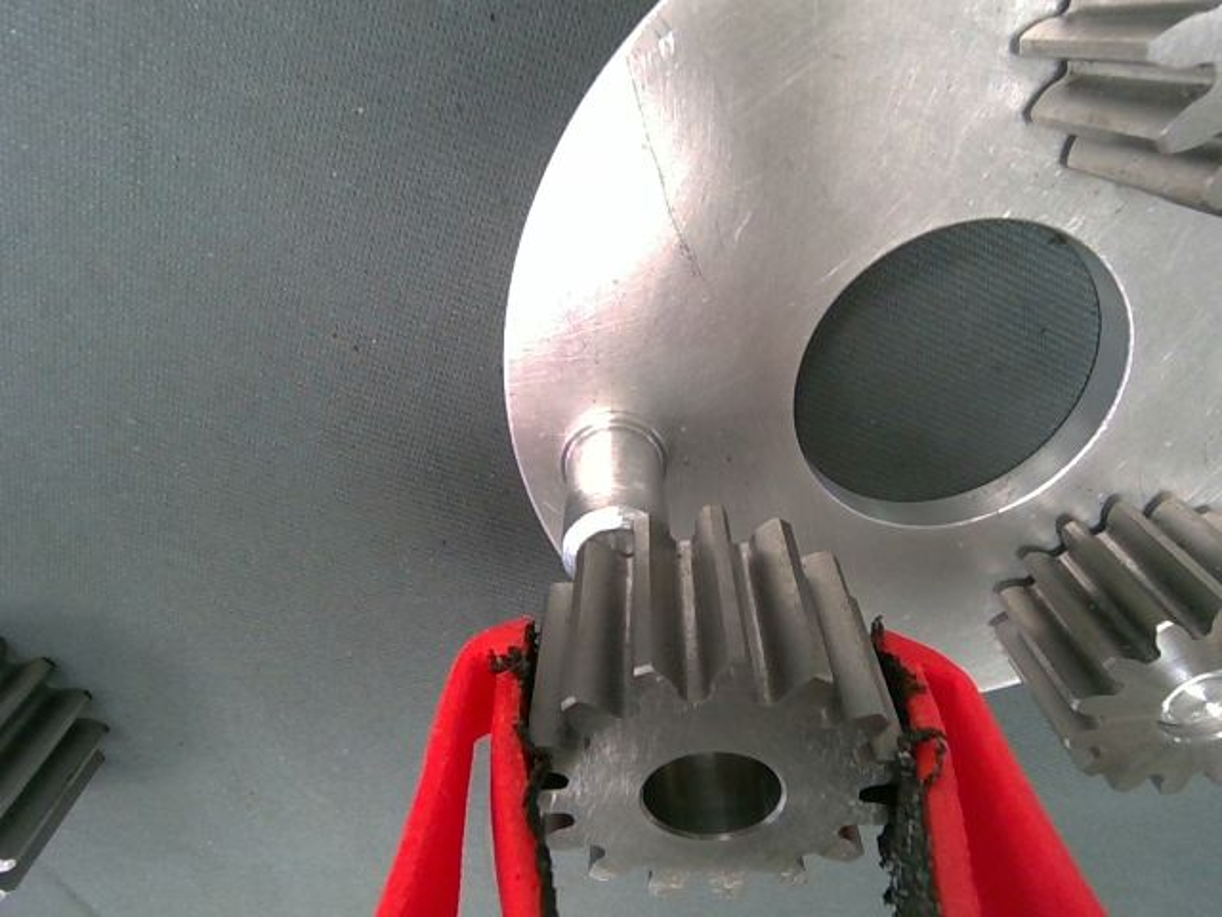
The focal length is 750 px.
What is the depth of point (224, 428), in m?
0.12
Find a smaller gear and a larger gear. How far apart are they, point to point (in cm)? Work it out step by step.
Smaller gear: at (1110, 631), depth ≈ 11.7 cm
Larger gear: at (715, 726), depth ≈ 7.4 cm
Gap across the image ≈ 6.8 cm
Depth gap = 11.7 - 7.4 = 4.3 cm
Distance = √(gap across the image² + depth gap²) = √(6.8² + 4.3²) = 8.0 cm
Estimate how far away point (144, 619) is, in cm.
14.6
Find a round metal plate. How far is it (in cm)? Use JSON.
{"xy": [757, 148], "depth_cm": 9.7}
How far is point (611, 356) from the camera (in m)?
0.11
